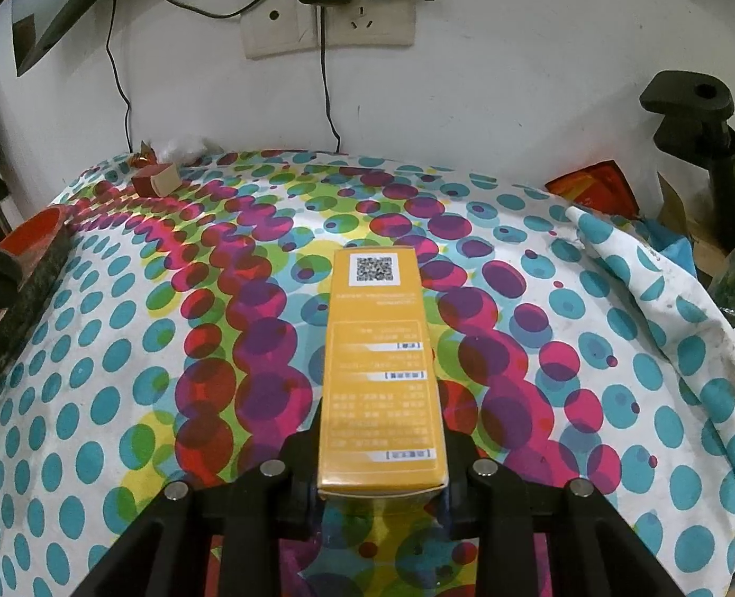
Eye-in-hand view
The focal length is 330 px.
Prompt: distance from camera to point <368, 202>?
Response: 24.1cm.

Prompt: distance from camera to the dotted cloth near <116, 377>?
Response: 14.1cm.

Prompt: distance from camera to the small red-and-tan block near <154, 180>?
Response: 27.2cm.

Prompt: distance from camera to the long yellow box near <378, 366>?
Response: 8.5cm.

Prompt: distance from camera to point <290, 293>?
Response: 17.8cm.

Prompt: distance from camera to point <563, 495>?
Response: 6.0cm.

